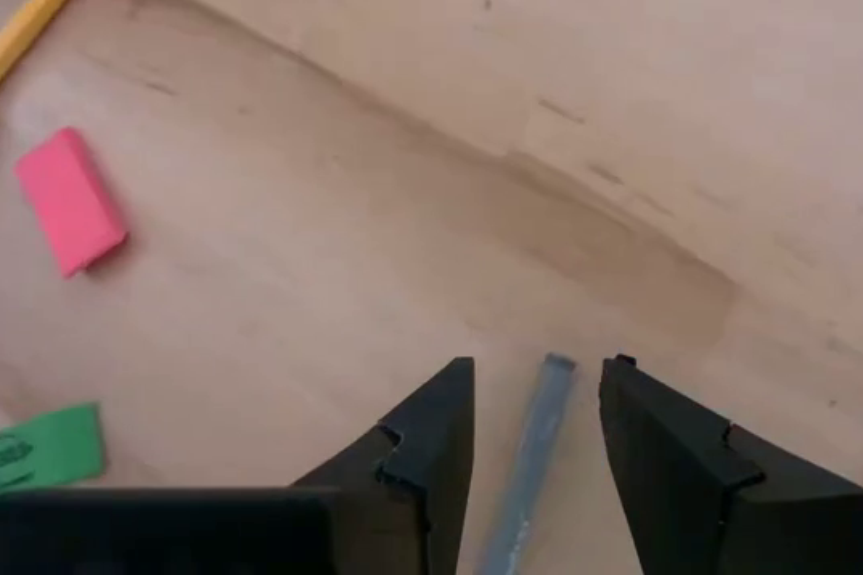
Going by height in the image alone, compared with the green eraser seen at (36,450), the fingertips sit higher.
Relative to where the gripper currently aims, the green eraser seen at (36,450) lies 14 cm left and 4 cm down.
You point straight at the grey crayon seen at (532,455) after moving 0 cm left and 3 cm down.
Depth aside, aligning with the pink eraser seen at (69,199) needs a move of 14 cm left and 3 cm up.
